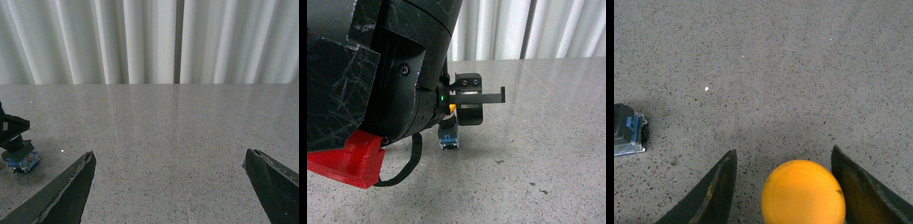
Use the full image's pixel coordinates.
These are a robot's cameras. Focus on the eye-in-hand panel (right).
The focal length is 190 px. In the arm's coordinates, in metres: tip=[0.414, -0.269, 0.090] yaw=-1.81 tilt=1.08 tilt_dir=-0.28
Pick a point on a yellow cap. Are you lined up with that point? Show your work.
Yellow cap: at (803, 191)
Spot straight below the gripper: (765, 180)
Offset right in the picture ≈ 0.006 m
Offset up in the picture ≈ -0.022 m
Picture right, in the arm's axes = (cos(yaw), sin(yaw)) = (cos(-1.81), sin(-1.81)) = (-0.237, -0.972)
Picture up, in the arm's axes = (-sin(yaw), cos(yaw)) = (0.972, -0.237)
Move = offset right × picture right + offset up × picture up = 0.006 × (-0.237, -0.972) + (-0.022) × (0.972, -0.237) = (-0.023, -0.001) m
New position = tip + move = (0.414, -0.269) + (-0.023, -0.001) = (0.391, -0.270) m
Distance to move = √((-0.023)² + (-0.001)²) = 0.023 m
Lined up (within 0.02 m)? 0.023 ≥ 0.02, so no
